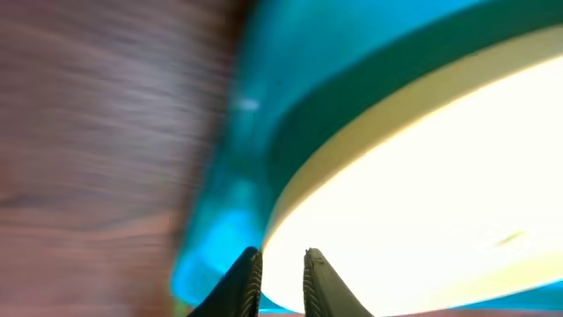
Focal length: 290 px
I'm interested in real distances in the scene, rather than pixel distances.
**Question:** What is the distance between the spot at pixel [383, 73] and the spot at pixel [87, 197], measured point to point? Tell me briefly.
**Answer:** 0.110m

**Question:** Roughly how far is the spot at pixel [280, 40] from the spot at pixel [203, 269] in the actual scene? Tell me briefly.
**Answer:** Best guess: 0.133m.

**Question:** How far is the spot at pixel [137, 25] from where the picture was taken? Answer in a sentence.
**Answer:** It's about 0.063m away.

